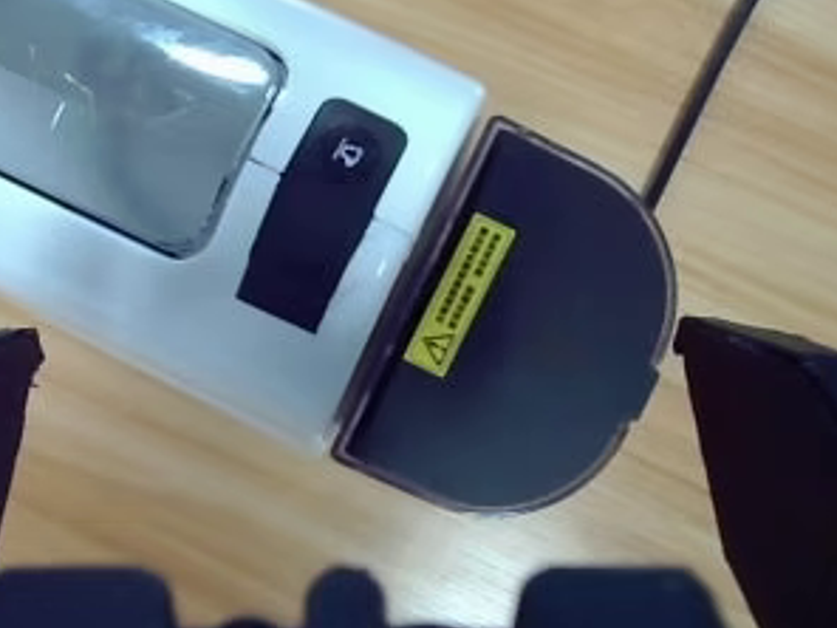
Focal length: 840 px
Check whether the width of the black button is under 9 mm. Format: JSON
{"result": false}
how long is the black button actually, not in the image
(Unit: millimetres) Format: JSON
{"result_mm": 47}
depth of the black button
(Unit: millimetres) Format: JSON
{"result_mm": 178}
